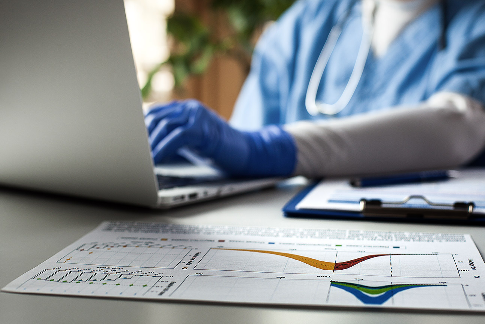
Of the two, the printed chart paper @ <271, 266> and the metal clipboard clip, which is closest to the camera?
the printed chart paper
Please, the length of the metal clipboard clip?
about 0.093 metres
